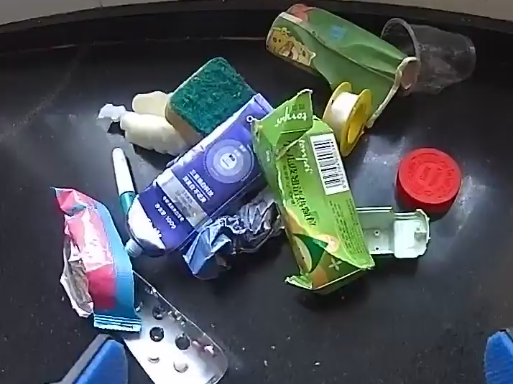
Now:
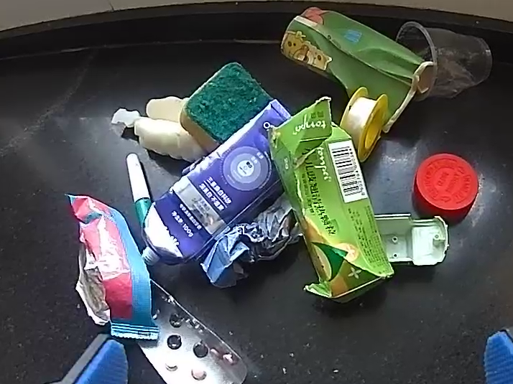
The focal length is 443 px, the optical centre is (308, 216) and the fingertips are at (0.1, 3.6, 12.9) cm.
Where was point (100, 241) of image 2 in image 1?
[85, 233]
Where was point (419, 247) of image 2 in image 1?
[401, 240]
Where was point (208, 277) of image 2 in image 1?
[190, 269]
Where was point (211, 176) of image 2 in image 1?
[194, 169]
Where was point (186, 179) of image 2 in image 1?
[169, 171]
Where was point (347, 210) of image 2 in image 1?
[328, 202]
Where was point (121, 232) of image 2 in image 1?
[105, 224]
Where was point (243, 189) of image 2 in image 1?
[225, 181]
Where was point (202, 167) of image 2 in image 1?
[186, 160]
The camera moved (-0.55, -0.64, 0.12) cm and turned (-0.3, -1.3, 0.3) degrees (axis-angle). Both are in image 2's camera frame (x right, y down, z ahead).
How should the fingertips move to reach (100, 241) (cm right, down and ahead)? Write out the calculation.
Same point in image 1: (85, 233)
Lens distortion: too large to triangulate
Depth ≈ 29.4 cm
Right of the camera ≈ -15.0 cm
Down from the camera ≈ 1.8 cm
Offset = (right, down, depth) - fingertips = (-15.0, 1.8, 29.4) - (0.1, 3.6, 12.9) = (-15.1, -1.8, 16.5) cm
Would the fingertips close on that exact spot? no
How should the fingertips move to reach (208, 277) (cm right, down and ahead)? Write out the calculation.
Same point in image 1: (190, 269)
Lens distortion: small
Corrected for the turn = (190, 269) rotated by (0.3, 1.3, -0.3) degrees = (201, 267)
Parallax in y = 267 - 277 = -10 px
Pixels from centre = 267 - 216 = 51 px
Depth = (focal length · move down - pixels from centre · move ahead) / parallax = (443 · (-0.64) - 51 · 0.12) / (-10) = (-283.52 - 6.12) / (-10) = -289.64 / (-10) = 29.0 cm
Right of the camera ≈ -6.7 cm
Down from the camera ≈ 4.1 cm
Offset = (right, down, depth) - fingertips = (-6.7, 4.1, 29.0) - (0.1, 3.6, 12.9) = (-6.8, 0.5, 16.1) cm
Would the fingertips close on that exact spot? no
